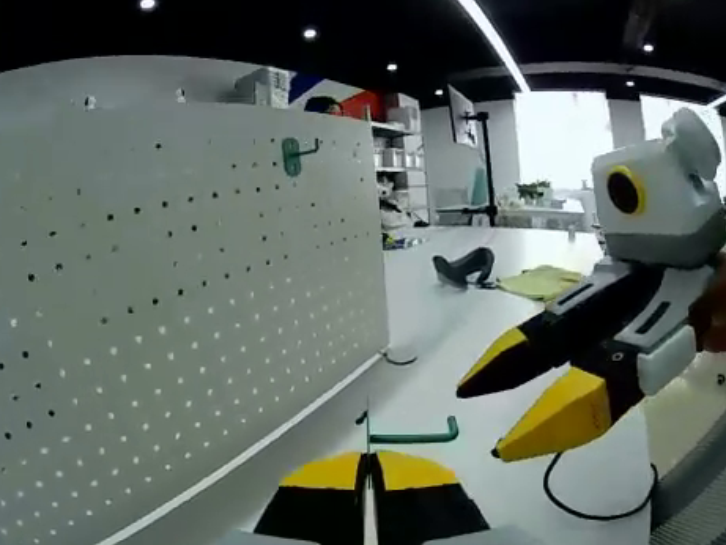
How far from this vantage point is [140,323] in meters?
0.230

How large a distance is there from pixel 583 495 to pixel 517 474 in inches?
2.96

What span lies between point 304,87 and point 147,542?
426.8cm

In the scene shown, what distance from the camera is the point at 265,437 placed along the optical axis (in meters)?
0.343

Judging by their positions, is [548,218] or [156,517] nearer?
[156,517]

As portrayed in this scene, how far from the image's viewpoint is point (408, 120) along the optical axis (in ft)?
14.769

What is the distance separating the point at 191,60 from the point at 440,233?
275.2 cm

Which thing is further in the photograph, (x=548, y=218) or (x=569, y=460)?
(x=548, y=218)

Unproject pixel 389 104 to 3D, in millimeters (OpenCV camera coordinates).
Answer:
(407, -2579, 4649)

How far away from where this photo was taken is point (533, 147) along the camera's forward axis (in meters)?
4.817

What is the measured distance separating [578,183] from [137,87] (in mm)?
5963

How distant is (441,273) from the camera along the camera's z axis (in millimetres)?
826

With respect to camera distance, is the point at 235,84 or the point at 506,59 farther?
the point at 506,59

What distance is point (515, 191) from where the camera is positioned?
378.4 cm

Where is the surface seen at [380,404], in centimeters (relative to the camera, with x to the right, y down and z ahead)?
(2.3, 17.1, 41.0)

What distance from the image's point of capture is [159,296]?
244 millimetres

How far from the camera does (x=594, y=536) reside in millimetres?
159
